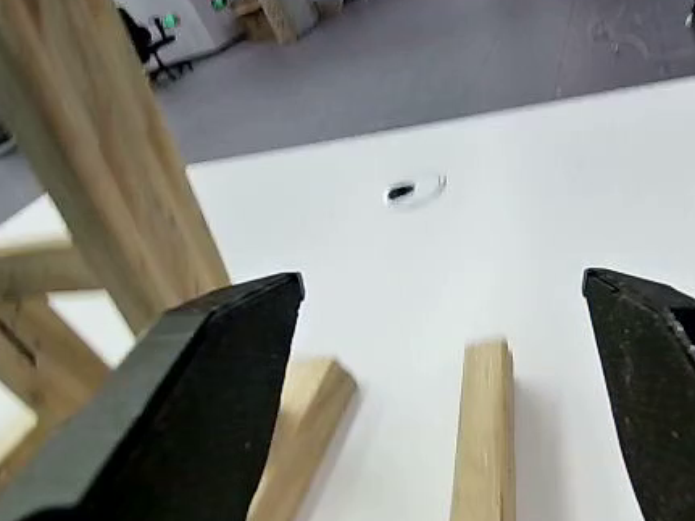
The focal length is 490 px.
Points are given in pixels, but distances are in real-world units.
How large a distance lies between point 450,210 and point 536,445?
0.191 m

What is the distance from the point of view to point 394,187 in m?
0.402

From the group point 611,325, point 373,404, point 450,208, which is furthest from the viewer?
point 450,208

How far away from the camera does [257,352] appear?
86 mm

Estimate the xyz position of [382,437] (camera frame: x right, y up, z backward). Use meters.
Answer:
(0.017, -0.084, -0.234)

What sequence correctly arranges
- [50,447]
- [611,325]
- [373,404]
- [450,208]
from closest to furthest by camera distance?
[50,447] < [611,325] < [373,404] < [450,208]

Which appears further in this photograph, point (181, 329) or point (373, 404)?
point (373, 404)

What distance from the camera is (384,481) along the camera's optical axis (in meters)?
0.217

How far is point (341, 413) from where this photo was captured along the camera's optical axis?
0.836ft

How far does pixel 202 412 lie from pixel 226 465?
0.039 feet

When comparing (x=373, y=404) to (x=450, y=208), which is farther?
(x=450, y=208)

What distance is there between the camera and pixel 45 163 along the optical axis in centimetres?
15.7

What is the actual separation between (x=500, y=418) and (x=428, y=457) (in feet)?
0.139

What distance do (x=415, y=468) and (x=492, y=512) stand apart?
5.3 centimetres

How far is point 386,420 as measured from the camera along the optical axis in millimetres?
240

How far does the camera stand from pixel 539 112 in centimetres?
39.5

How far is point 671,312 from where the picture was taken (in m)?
0.063

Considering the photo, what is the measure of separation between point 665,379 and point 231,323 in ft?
0.208

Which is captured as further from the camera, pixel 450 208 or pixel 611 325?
pixel 450 208

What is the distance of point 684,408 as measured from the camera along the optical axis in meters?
0.058

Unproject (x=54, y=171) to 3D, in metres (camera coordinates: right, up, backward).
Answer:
(-0.084, 0.026, -0.159)

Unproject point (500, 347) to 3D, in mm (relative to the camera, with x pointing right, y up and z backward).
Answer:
(70, -40, -218)

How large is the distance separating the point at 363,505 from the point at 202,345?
6.83 inches
